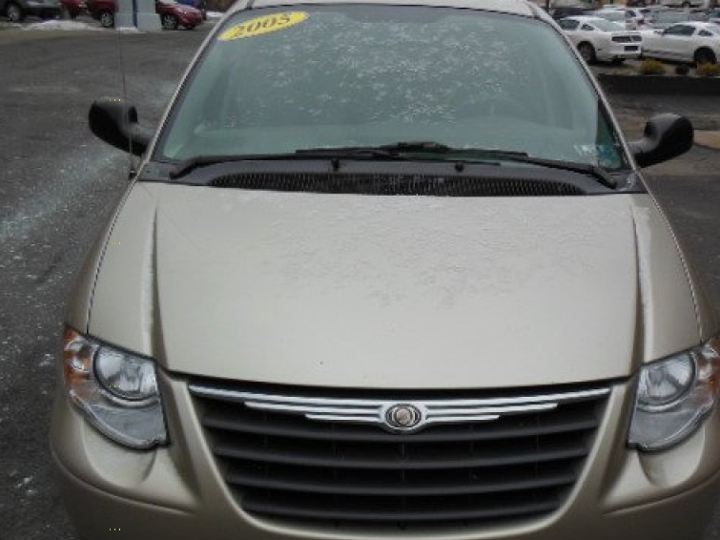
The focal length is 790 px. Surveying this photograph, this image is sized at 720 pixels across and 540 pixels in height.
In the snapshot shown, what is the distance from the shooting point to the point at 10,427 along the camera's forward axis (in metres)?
3.39

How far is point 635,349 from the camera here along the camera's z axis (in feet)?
6.52

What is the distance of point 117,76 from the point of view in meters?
14.8

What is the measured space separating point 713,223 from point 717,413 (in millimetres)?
5372

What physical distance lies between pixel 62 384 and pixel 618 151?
2.10 meters

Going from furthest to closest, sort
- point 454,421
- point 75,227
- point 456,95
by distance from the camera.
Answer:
point 75,227
point 456,95
point 454,421

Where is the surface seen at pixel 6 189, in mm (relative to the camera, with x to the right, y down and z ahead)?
(-3151, -719, 7270)

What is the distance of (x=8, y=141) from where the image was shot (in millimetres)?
9242

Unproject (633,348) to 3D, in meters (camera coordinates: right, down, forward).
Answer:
(0.70, 0.20, 1.98)

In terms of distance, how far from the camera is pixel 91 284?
228 centimetres

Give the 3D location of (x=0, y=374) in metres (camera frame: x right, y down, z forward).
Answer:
(-1.70, 0.50, 3.86)

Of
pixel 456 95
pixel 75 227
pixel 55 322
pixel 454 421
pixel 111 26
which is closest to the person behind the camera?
pixel 454 421

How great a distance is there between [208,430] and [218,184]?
39.8 inches

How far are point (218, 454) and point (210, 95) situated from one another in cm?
169

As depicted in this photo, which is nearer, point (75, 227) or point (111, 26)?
point (75, 227)

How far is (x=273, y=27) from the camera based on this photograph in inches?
136

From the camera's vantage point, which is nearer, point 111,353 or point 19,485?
point 111,353

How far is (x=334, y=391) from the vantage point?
185 centimetres

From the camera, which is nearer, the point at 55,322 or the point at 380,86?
the point at 380,86

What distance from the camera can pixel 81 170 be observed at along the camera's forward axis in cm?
821

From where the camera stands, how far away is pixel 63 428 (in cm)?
210

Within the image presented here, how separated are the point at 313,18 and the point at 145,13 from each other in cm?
2142

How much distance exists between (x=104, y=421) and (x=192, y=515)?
1.19ft
